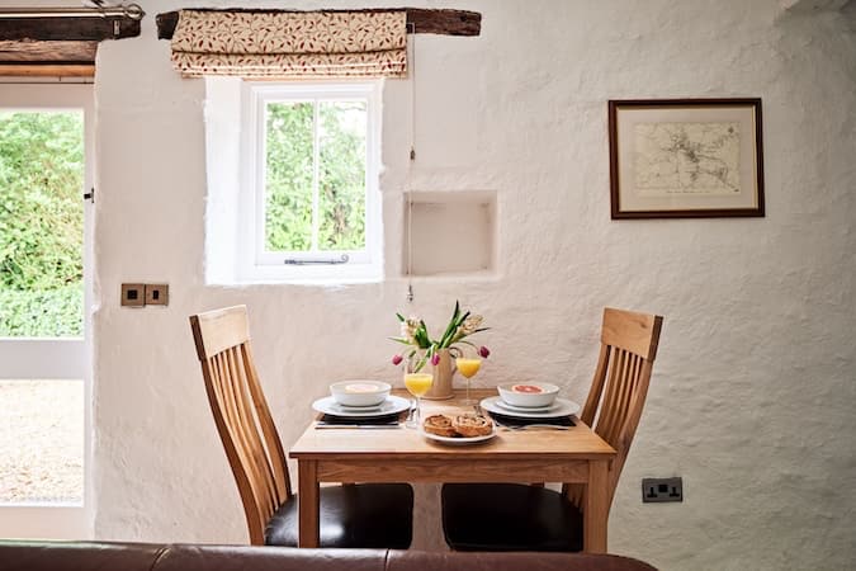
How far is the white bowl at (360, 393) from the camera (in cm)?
150.1
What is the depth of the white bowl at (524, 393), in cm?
149.1
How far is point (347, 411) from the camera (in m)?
1.487
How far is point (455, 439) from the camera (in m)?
1.239
